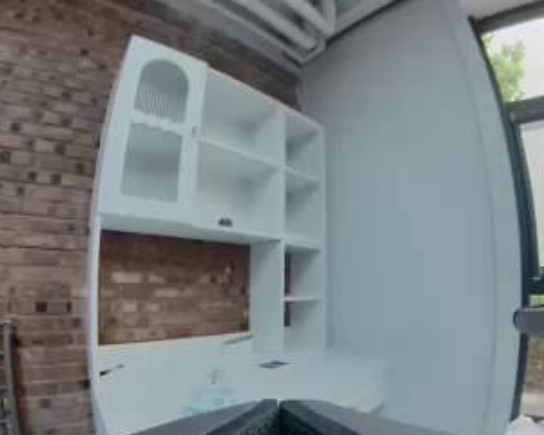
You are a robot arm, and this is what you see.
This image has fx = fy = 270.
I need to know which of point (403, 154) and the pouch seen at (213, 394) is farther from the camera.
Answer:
point (403, 154)
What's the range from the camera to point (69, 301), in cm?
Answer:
84.9
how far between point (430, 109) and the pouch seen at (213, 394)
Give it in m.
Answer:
1.469
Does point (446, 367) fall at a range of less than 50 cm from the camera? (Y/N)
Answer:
N
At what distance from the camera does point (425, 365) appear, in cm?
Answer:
97.1
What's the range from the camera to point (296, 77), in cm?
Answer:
198.1
